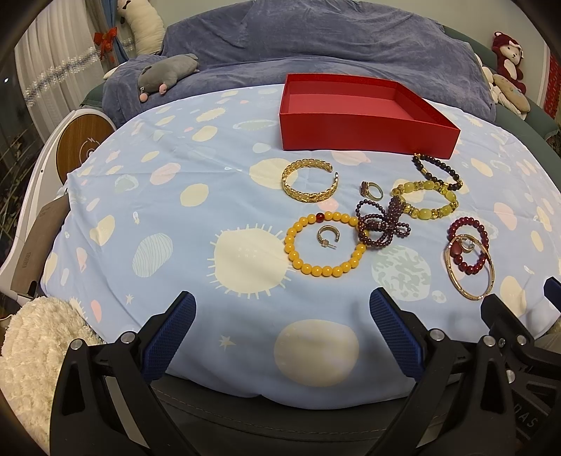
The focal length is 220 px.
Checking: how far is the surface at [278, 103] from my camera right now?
36.5 centimeters, roughly.
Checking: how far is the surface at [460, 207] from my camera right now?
17.6 centimeters, roughly.
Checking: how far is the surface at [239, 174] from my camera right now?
23.1 centimeters, roughly.
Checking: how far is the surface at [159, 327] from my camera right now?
7.4 centimeters, roughly.
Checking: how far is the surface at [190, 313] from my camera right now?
10.5 centimeters, roughly.
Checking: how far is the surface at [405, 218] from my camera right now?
17.5 centimeters, roughly.
